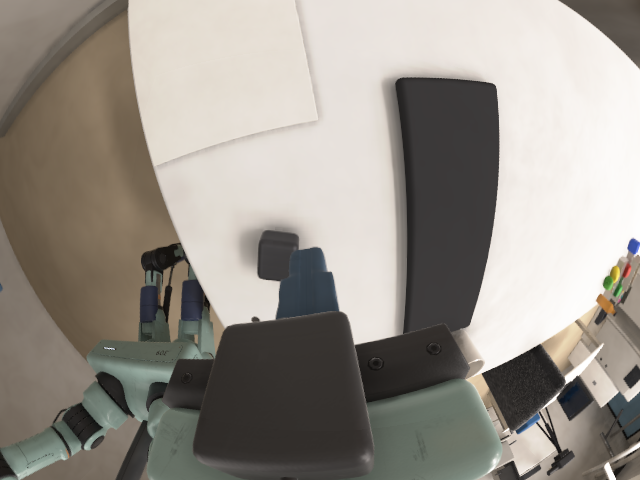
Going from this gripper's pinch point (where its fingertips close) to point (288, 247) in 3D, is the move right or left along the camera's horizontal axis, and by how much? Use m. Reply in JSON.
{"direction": "left", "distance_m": 0.031}

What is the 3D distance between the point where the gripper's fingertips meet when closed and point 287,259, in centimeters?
14.0

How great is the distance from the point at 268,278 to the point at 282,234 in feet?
0.195

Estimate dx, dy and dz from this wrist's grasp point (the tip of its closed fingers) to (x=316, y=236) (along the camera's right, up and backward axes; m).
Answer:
(0.002, 0.022, -0.166)

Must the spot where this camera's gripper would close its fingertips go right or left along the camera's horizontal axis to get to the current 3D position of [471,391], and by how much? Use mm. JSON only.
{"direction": "right", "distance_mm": 45}

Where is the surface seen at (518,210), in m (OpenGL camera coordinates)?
(0.342, 0.051, -0.320)

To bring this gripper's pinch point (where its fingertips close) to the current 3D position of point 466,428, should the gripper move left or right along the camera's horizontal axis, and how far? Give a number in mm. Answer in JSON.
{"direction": "right", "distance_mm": 40}

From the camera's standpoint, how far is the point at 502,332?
47.7cm

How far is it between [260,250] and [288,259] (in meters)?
0.036

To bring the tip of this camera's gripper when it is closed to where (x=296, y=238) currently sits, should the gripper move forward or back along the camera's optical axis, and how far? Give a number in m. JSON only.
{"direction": "forward", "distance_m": 0.145}

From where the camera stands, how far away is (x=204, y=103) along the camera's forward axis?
0.755 feet

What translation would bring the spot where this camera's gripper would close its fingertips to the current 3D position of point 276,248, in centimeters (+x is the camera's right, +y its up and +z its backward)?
(-4.5, 0.7, -12.8)

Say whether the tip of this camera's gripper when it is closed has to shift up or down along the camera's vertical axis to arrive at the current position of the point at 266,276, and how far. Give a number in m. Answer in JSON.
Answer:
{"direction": "down", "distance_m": 0.029}

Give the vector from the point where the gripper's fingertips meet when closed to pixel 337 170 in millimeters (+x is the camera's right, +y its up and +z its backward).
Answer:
(27, 101, -127)

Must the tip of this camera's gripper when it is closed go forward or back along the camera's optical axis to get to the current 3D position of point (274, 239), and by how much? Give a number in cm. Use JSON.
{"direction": "forward", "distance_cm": 13.1}

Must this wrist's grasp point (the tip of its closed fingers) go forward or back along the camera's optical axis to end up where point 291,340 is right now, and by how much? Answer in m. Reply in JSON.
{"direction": "back", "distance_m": 0.109}

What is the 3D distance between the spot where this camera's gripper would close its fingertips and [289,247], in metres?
0.133

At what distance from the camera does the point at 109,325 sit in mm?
1449

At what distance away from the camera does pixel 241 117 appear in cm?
24.3
